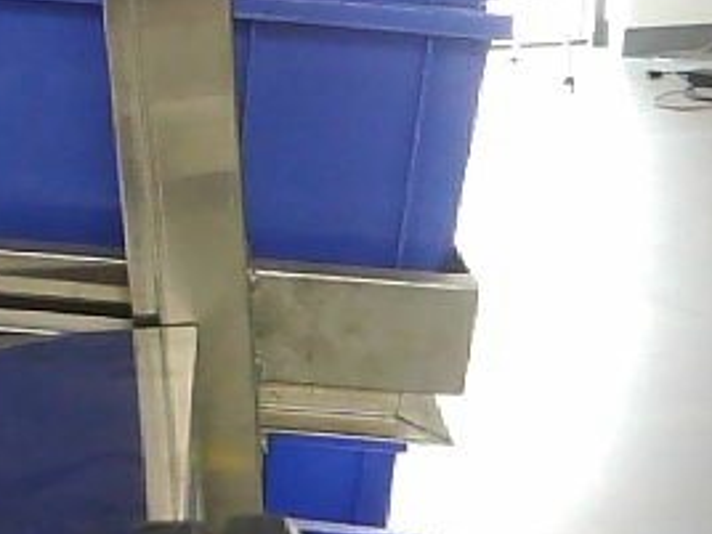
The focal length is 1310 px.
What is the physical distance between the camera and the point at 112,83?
0.654 meters

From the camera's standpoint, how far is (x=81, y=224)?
76.6 cm

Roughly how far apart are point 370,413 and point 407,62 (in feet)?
0.692

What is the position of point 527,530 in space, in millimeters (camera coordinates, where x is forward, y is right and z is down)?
(2099, 266, 414)

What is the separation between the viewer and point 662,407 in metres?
2.508

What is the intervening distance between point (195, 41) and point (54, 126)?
5.53 inches

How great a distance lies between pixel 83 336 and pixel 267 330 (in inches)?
4.87

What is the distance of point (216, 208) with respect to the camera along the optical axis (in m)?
0.675

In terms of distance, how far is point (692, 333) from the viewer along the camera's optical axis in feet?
9.313

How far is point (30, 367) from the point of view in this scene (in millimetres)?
635

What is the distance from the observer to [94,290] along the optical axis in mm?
730

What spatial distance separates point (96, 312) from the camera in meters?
0.734

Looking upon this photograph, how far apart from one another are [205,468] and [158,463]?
0.172 meters

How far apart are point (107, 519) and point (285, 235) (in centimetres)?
31.4

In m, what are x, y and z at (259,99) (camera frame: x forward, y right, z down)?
(0.757, -0.056, -0.097)

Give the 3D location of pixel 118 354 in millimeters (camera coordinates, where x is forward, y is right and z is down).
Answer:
(652, -119, 45)

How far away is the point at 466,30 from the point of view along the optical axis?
0.748m

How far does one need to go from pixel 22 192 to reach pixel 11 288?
6.4 cm
